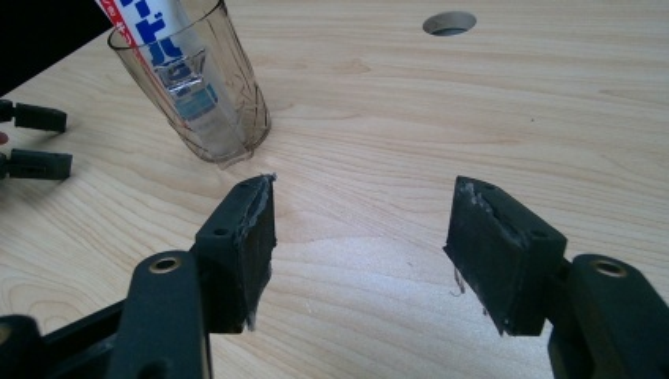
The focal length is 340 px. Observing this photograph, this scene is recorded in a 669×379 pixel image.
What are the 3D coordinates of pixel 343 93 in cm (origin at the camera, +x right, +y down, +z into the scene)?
(0.8, -8.2, 29.4)

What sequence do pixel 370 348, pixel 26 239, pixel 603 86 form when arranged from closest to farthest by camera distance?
pixel 370 348
pixel 603 86
pixel 26 239

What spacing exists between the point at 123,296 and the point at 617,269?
0.24 metres

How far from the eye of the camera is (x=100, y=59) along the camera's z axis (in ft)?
1.59

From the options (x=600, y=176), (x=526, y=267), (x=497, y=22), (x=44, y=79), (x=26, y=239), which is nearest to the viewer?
(x=526, y=267)

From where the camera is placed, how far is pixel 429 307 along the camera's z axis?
0.537 feet

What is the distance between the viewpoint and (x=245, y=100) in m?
0.25

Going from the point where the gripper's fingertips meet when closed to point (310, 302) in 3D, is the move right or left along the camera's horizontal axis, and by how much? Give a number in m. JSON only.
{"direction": "left", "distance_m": 0.021}

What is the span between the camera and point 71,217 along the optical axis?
268 mm

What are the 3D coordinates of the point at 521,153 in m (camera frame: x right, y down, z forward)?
(0.116, -0.022, 0.211)

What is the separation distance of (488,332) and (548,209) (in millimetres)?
77

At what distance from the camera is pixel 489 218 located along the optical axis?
0.270 feet

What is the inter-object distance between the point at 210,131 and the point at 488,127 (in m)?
0.19

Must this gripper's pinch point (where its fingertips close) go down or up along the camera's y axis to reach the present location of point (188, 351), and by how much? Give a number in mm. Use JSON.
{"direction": "down", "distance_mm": 16}

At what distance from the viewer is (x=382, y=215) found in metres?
0.20

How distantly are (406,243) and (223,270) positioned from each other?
0.437 ft

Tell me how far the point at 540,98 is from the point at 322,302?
0.20m

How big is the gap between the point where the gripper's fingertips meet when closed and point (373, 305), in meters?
0.08

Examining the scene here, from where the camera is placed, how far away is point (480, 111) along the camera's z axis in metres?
0.24

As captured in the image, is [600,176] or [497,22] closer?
[600,176]

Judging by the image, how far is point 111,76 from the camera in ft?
1.42

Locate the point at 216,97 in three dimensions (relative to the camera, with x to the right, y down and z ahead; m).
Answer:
(-0.077, -0.061, 0.226)

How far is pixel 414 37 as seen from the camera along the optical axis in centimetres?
33.0

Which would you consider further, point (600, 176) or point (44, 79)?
point (44, 79)

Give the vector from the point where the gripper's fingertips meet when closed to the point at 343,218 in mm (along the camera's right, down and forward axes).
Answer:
(-3, 11, 96)

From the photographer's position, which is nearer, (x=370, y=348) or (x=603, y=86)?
(x=370, y=348)
